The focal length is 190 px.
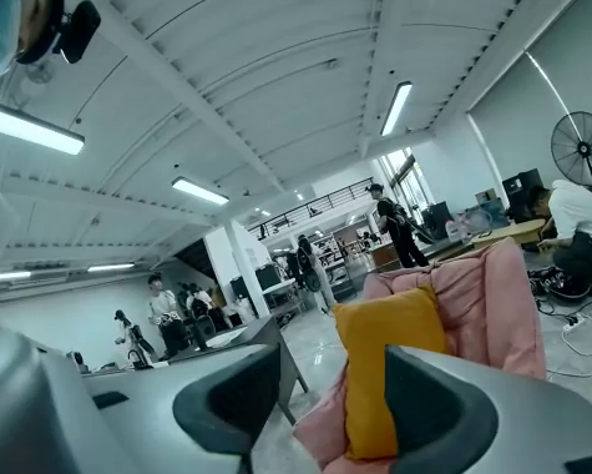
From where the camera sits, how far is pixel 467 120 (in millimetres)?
2447

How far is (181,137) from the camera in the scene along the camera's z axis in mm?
2029

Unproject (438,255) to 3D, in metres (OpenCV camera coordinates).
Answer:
(2.889, 0.330, 3.162)

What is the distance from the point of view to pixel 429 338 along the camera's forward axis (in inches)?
17.57

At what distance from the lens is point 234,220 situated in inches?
182.51

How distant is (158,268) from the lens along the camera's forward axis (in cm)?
446.3

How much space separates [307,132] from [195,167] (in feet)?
5.914

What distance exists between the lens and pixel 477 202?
111.46 inches

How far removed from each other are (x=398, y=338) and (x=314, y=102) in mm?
2781

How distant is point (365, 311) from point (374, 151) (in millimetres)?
4255

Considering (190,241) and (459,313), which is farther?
(190,241)

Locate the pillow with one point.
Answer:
(380, 362)

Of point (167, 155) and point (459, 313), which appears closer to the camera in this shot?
point (459, 313)

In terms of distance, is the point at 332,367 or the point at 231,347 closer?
the point at 231,347

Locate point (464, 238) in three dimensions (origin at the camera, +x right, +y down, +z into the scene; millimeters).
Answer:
(3371, -30, 2896)

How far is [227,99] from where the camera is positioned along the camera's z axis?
1793mm

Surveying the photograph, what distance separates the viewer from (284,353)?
4.457 ft

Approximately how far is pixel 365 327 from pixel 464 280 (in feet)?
1.274
